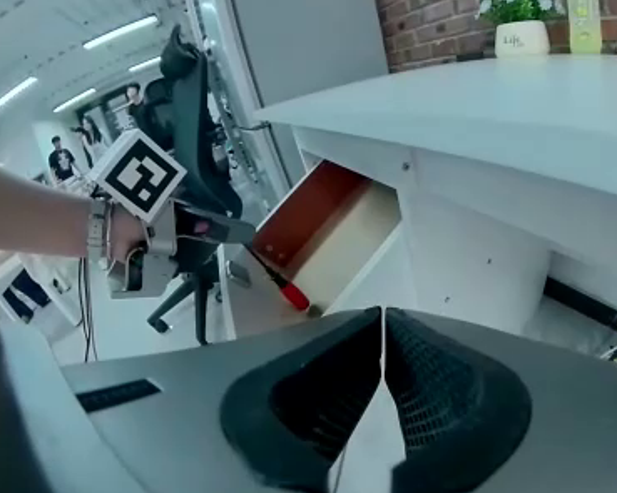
Point <586, 25> has a depth from the camera of 152 millimeters.
Looking through the camera, point <485, 47> is about 423 millimeters away.
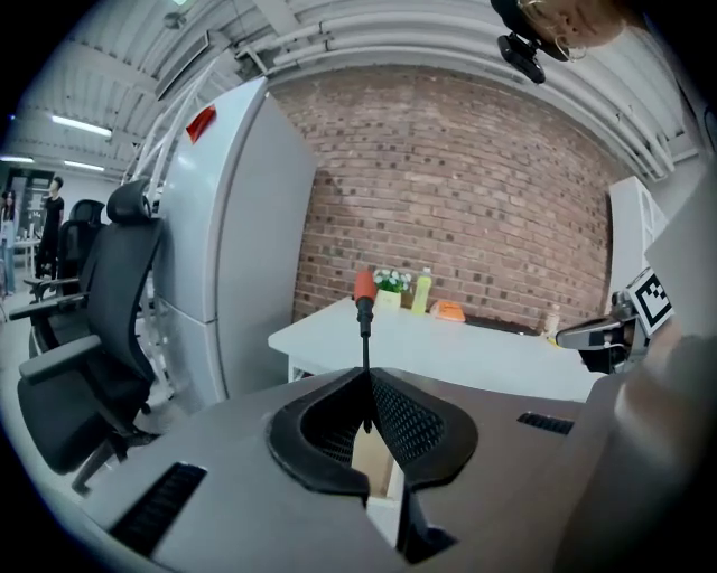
Point <299, 296> has a depth from the camera of 993 millimeters.
Looking through the camera, point <252, 232> is about 538 millimeters away.
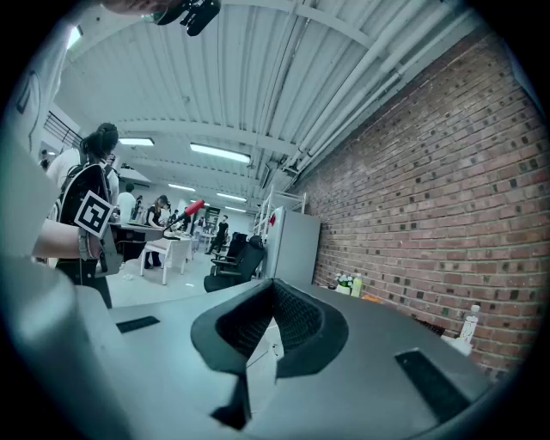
Point <252, 168> has a depth from the camera of 2533 millimeters.
Looking through the camera, point <238, 216> is about 4905 millimeters away.
